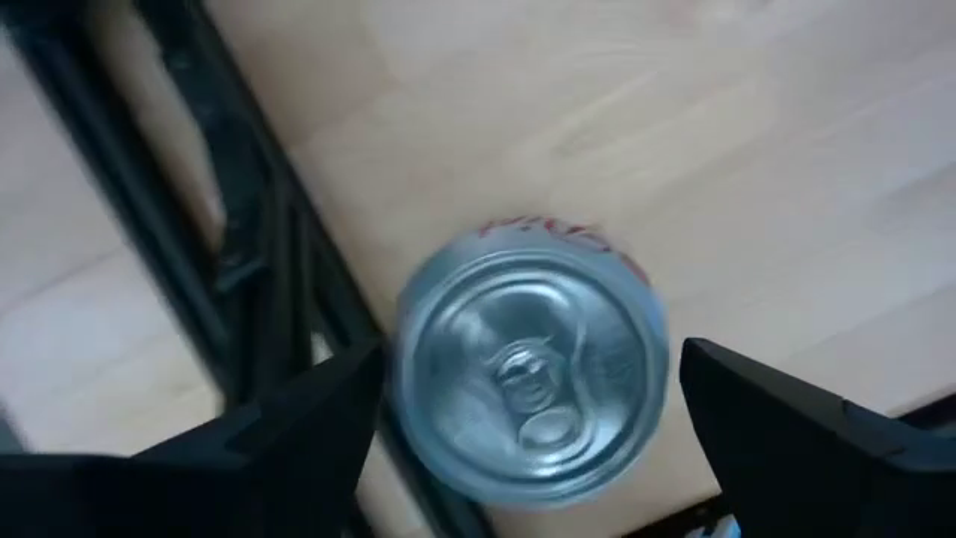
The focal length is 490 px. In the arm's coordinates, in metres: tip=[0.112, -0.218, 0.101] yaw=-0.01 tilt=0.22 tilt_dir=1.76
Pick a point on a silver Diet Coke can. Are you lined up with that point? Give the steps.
Silver Diet Coke can: pixel (532, 353)
Going straight down, the gripper lands at: (527, 358)
Offset right in the image ≈ 0.001 m
Offset up in the image ≈ 0.001 m
Image right, in the arm's axes = (cos(yaw), sin(yaw)) = (cos(-0.01), sin(-0.01)) = (1.000, -0.010)
Image up, in the arm's axes = (-sin(yaw), cos(yaw)) = (0.010, 1.000)
Move = offset right × image right + offset up × image up = 0.001 × (1.000, -0.010) + 0.001 × (0.010, 1.000) = (0.001, 0.001) m
New position = tip + move = (0.112, -0.218) + (0.001, 0.001) = (0.113, -0.217) m
Length of the move = √(0.001² + 0.001²) = 0.001 m
Lined up (within 0.02 m)? 0.001 < 0.02, so yes
